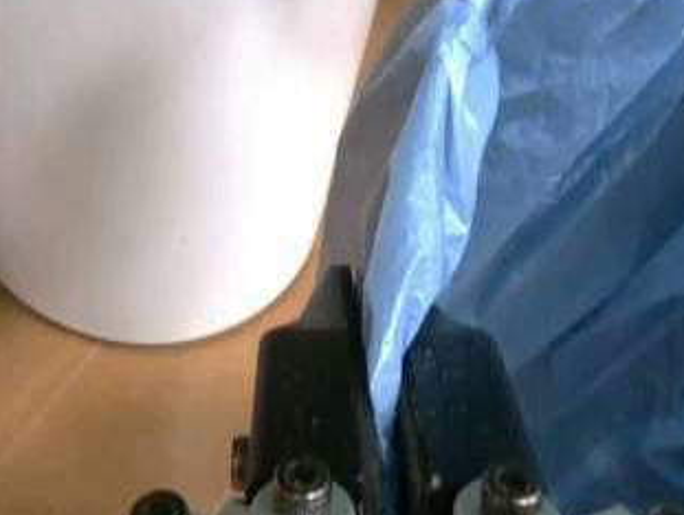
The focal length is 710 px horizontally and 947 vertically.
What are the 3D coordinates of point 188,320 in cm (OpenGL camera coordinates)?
(-12.6, -3.9, -58.0)

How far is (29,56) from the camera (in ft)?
1.42

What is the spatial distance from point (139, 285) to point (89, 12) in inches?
7.07

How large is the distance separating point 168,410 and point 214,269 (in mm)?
95

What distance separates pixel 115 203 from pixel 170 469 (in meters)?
0.16

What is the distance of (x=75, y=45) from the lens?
1.391 ft

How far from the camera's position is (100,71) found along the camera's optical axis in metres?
0.43

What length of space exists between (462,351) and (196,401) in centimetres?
49.1

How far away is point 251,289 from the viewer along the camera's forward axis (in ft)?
1.97

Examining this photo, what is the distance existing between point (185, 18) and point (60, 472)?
0.894ft

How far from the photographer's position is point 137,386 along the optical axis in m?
0.57

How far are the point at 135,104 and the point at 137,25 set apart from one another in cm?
4.4

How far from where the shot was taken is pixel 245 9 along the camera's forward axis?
16.87 inches

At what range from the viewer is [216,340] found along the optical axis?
61.4 cm

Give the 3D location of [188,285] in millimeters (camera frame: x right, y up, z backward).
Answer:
(-120, -17, -554)

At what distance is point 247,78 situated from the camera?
459 mm

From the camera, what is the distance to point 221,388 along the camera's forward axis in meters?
0.59

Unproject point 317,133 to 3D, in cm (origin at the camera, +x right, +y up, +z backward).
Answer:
(-1.8, 6.9, -54.1)
